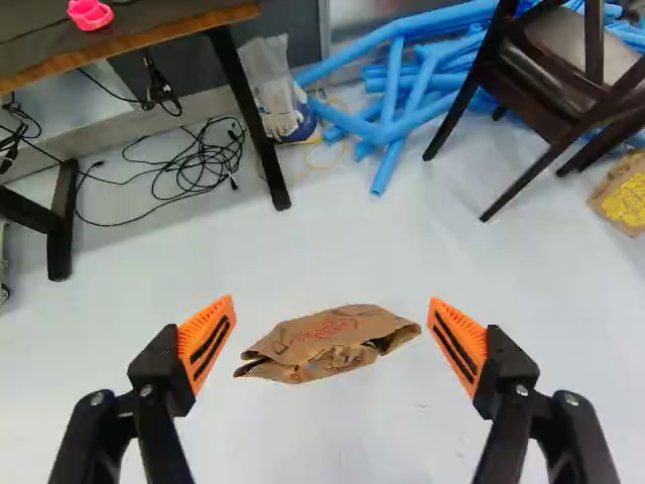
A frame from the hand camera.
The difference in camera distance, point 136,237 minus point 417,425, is 23.1 cm.
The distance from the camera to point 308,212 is 96.9 cm.
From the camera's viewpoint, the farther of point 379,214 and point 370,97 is point 370,97.
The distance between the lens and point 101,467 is 8.3 cm.
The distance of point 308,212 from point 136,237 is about 69.0 cm.
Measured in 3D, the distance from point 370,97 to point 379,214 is 63.3 cm.
